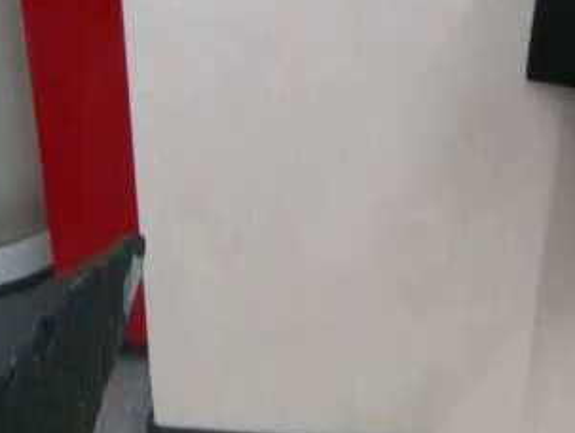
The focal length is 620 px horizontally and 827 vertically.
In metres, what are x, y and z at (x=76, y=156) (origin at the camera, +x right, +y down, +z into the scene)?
(-0.264, -0.055, 0.802)

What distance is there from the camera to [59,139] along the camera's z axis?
0.796m

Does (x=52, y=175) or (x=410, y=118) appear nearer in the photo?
(x=410, y=118)

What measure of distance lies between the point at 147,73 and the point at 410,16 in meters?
0.256

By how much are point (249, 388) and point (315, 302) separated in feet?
0.394

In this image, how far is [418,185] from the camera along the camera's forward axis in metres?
0.625

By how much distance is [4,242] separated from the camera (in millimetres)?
968

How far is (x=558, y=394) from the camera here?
0.690 m

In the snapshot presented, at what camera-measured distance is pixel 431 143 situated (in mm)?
609

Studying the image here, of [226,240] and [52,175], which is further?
[52,175]

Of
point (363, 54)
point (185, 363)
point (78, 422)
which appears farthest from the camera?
point (185, 363)

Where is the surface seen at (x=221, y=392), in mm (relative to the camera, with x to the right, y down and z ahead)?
(-77, 157, 731)

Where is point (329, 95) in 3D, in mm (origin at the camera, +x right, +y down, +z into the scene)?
(42, -87, 604)

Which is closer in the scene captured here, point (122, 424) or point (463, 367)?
point (463, 367)

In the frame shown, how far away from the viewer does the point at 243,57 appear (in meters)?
0.600

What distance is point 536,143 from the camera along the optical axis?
23.53 inches

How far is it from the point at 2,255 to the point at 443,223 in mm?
685

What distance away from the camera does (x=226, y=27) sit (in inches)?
23.34

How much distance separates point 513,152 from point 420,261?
5.01 inches

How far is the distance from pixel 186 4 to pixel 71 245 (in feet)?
1.196

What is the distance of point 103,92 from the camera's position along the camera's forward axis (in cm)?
77.1

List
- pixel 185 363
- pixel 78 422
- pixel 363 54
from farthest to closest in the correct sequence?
pixel 185 363 → pixel 363 54 → pixel 78 422

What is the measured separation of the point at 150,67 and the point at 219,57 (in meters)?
0.067
